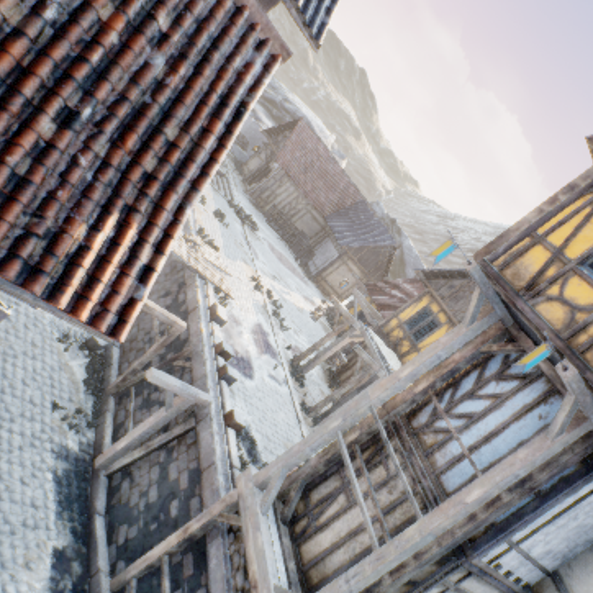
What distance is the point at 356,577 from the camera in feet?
25.8

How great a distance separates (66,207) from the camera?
194 inches

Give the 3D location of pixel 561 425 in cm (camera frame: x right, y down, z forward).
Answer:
(375, 183, 689)

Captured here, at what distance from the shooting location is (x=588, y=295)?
7024 millimetres

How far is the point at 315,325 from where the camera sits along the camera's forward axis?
90.7 feet

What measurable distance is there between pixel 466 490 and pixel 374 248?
27.8m

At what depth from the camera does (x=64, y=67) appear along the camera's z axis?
4.82 metres

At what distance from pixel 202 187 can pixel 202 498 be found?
317 inches

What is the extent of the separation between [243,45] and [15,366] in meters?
11.3

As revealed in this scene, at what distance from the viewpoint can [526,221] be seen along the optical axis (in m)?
8.65

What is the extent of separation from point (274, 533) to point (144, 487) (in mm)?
4089

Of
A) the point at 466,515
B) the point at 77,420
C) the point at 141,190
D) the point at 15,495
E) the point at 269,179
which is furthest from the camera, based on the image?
the point at 269,179

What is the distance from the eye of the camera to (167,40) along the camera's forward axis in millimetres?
5372

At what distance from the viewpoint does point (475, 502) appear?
7369mm

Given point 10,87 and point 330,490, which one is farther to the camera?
point 330,490

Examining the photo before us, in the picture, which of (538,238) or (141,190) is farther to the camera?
(538,238)

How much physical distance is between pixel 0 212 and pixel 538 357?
565 cm

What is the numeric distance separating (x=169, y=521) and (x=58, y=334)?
7.21m

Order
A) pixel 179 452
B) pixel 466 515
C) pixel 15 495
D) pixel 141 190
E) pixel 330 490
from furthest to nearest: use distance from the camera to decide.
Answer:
pixel 179 452, pixel 15 495, pixel 330 490, pixel 466 515, pixel 141 190

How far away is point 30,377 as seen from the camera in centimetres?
1446

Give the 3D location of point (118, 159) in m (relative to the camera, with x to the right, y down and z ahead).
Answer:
(-1.58, -1.26, 5.19)

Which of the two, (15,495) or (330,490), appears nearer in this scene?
(330,490)

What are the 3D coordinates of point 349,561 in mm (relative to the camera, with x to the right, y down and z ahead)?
(993, 4638, 9190)
